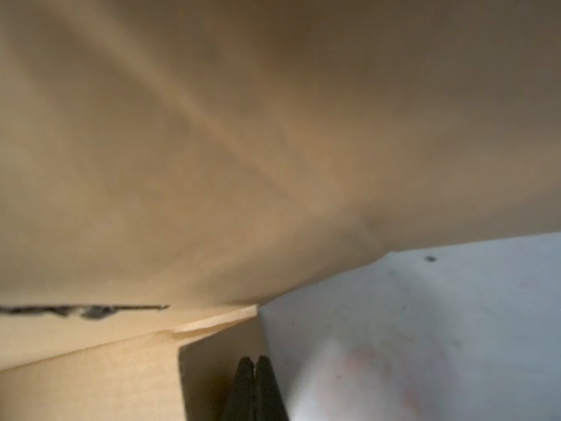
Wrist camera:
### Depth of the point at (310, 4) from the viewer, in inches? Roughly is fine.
Around 1 inch.

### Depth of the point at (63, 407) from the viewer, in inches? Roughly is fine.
Around 7 inches.

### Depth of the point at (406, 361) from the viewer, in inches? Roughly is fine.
Around 4 inches.

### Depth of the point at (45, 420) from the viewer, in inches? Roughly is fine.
Around 7 inches.

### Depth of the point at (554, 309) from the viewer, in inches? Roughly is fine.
Around 3 inches.

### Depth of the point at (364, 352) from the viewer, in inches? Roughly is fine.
Around 4 inches.

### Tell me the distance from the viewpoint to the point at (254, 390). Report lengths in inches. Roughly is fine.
Around 3 inches.

